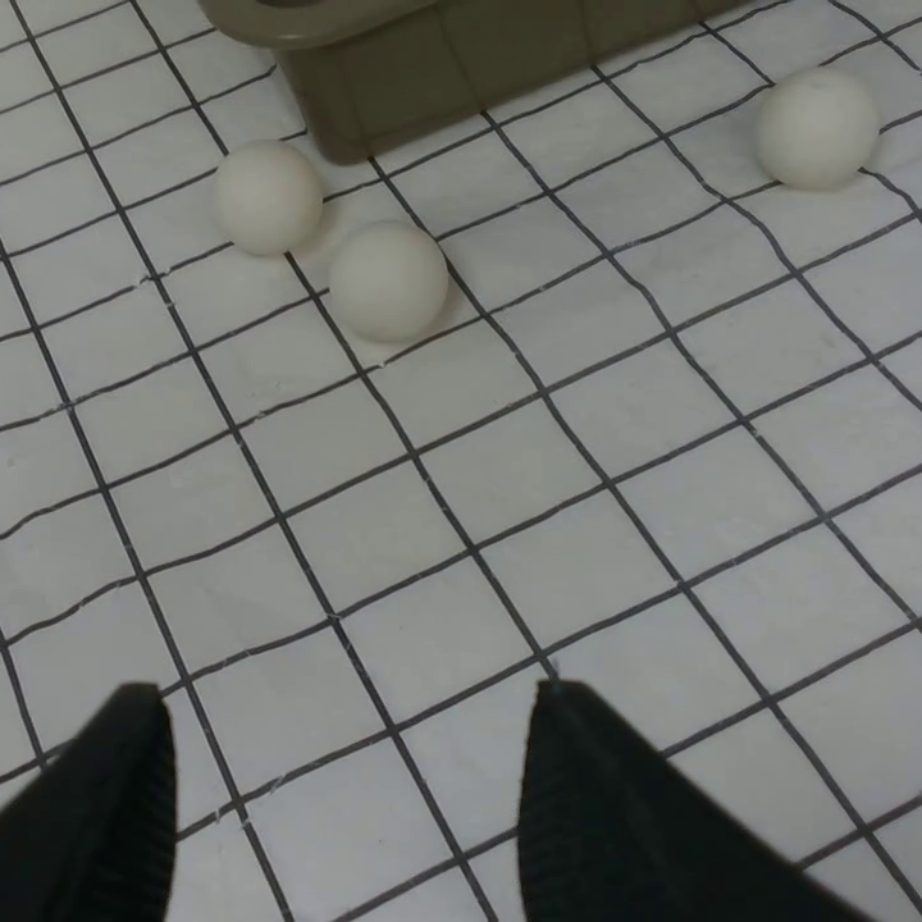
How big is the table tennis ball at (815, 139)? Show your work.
Physical size ≈ 4.1 cm
Endpoints: (803, 189), (832, 69)
Size in the image = √((832 - 803)² + (189 - 69)²) = 123 px
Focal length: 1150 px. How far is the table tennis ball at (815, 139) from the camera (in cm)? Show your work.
Distance = focal length · physical size / size in the image = 1150 · 4.1 / 123 = 38.3 cm
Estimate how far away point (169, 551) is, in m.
0.371
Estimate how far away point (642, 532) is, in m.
0.355
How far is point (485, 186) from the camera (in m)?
0.434
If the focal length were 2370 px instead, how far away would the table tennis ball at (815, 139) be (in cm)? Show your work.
Distance = focal length · physical size / size in the image = 2370 · 4.1 / 123 = 79.0 cm
